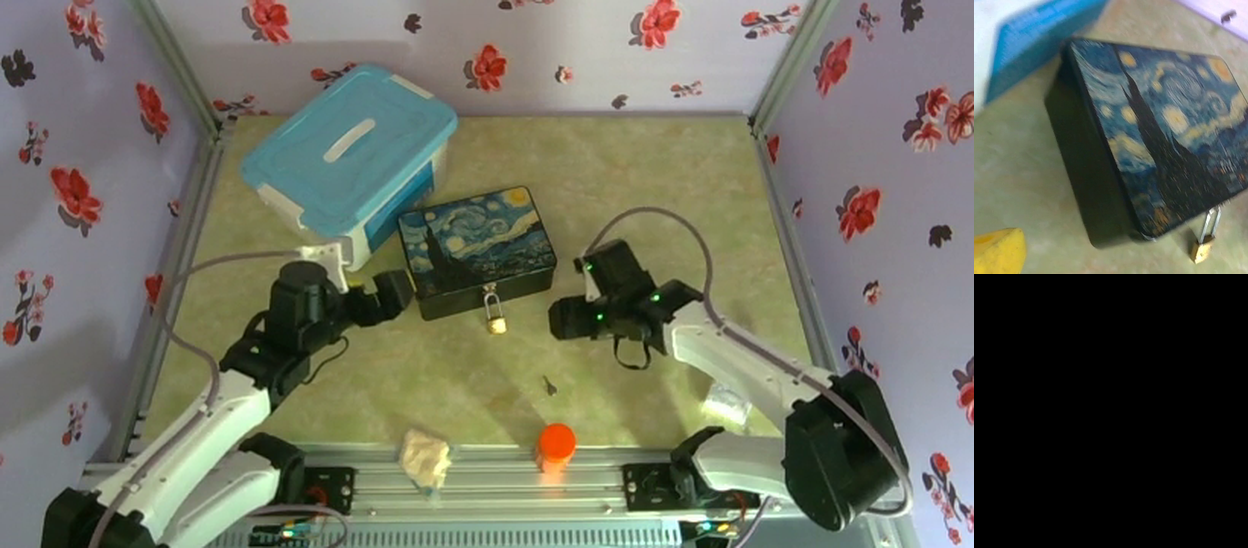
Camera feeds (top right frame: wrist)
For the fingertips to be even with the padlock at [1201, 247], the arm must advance 11.7 centimetres.
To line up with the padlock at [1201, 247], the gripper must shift right.
